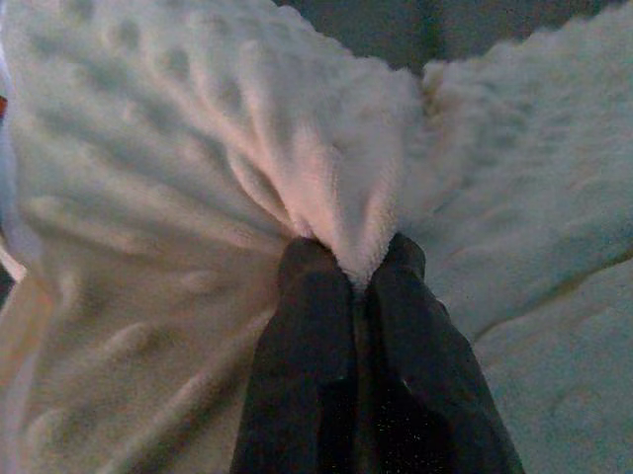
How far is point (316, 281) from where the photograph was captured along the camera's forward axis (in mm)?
73

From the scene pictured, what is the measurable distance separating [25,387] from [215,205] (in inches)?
2.11

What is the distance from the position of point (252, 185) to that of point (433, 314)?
0.056 m

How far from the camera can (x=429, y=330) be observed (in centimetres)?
6.4

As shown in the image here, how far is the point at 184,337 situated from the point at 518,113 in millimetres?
133

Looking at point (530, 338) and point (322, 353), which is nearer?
point (322, 353)

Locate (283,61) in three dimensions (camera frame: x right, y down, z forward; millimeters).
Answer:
(-11, -50, 113)

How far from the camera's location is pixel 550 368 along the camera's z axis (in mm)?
82

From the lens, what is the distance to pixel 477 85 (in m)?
0.146

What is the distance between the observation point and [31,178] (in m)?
0.101

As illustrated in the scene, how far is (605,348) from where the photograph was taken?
8.5 cm

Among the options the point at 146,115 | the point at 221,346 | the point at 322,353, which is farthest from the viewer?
the point at 146,115

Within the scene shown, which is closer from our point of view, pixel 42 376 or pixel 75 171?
pixel 42 376

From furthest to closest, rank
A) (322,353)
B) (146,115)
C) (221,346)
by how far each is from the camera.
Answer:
(146,115) > (221,346) > (322,353)

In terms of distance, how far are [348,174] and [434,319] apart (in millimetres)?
41

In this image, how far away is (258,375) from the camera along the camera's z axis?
0.061 metres

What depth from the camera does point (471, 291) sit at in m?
0.095

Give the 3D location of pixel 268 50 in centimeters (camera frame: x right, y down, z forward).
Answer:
(-1.5, -5.2, 11.2)

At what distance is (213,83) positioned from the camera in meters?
0.105

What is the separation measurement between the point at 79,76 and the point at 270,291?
0.079 meters

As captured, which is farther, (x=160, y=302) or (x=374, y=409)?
(x=160, y=302)

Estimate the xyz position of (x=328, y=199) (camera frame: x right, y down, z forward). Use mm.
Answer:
(2, -8, 87)

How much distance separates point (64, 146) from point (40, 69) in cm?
2.4
